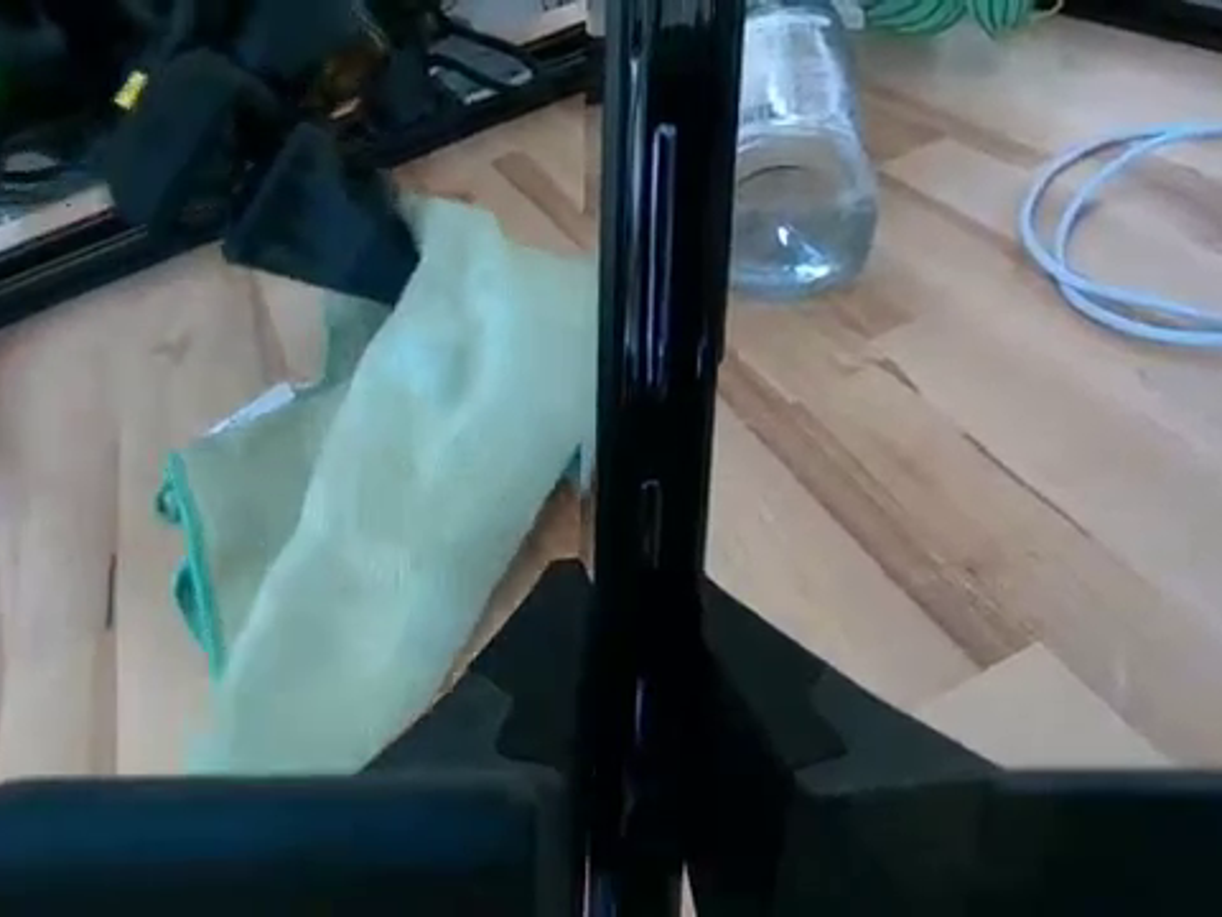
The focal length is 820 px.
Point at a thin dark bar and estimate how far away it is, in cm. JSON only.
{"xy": [670, 36], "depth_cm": 7.4}
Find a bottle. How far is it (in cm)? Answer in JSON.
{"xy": [805, 179], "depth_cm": 32.3}
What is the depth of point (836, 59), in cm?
36.3
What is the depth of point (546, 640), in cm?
7.7
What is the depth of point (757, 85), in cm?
34.2
